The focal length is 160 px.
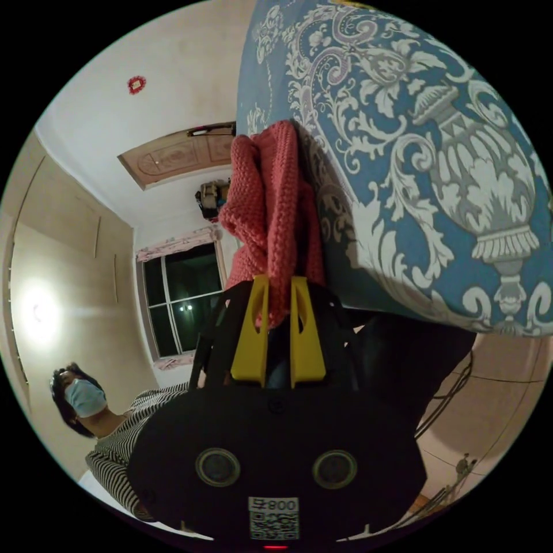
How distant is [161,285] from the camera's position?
17.751 feet

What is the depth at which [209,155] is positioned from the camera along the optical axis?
3391 millimetres

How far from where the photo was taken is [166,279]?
5479 millimetres

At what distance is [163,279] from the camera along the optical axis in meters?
5.438

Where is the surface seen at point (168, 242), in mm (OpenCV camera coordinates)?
(-4149, -1498, 5065)

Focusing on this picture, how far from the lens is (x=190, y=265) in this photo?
5748 millimetres

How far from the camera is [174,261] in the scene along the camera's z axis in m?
5.577

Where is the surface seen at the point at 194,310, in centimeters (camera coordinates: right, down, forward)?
(-334.4, 109.0, 573.3)

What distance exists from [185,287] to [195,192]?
3519mm

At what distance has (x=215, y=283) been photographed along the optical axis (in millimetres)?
5976

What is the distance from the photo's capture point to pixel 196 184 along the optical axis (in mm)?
4133

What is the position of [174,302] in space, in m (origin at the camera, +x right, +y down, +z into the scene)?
(-4.159, 0.783, 5.530)

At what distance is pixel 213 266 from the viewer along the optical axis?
5.957 metres

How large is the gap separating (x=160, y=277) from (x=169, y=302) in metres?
1.038
